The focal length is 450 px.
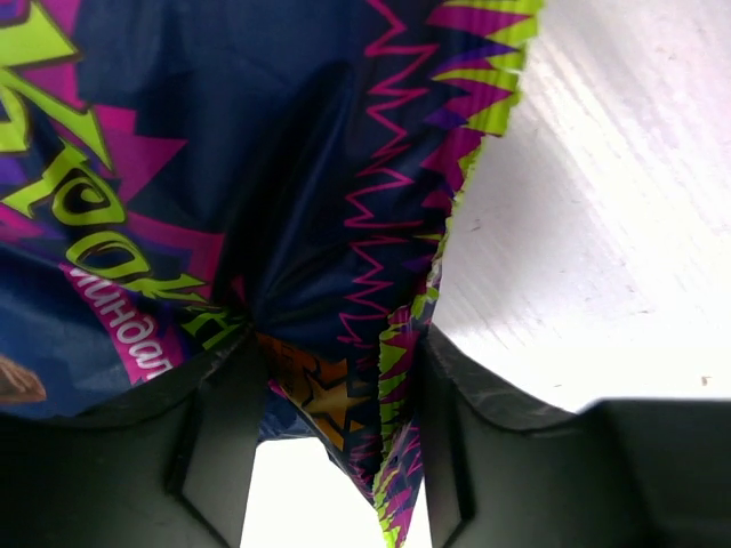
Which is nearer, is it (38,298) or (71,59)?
(71,59)

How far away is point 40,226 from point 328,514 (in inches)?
6.53

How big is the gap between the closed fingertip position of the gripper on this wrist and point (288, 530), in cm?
12.9

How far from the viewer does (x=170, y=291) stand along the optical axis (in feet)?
0.406

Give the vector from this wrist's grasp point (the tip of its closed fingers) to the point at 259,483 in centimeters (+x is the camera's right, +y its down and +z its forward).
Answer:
(-3.9, 7.7, 5.5)

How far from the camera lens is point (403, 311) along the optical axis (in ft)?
0.375

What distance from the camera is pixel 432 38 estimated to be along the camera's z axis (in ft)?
0.306

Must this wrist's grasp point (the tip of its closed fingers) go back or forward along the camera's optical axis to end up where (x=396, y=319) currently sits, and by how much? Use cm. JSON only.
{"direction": "back", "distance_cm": 3.5}

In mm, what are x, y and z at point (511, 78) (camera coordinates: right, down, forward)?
(36, -46, 103)

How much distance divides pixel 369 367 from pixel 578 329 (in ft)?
0.220

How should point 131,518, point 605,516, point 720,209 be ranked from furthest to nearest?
point 720,209 → point 131,518 → point 605,516

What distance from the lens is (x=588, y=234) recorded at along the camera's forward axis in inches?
4.83

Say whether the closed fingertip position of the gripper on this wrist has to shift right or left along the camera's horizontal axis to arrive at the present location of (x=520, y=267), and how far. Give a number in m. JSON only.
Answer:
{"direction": "right", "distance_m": 0.053}

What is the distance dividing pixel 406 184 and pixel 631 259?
0.069m

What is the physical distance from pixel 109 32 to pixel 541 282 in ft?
0.415

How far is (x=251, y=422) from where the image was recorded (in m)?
0.112

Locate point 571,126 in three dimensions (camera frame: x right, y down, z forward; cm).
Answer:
(5.4, -3.8, 11.1)

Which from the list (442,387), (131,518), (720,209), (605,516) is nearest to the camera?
(605,516)

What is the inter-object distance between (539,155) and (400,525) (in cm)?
12.2

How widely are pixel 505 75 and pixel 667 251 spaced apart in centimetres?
6.7

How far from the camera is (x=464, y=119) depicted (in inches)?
4.07

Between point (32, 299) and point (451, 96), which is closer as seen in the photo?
point (451, 96)

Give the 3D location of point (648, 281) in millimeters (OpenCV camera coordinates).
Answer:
(82, 1, 126)

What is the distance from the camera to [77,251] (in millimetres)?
120

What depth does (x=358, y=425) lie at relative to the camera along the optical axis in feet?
0.411

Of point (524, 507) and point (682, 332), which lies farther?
point (682, 332)

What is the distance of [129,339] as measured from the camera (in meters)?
0.131
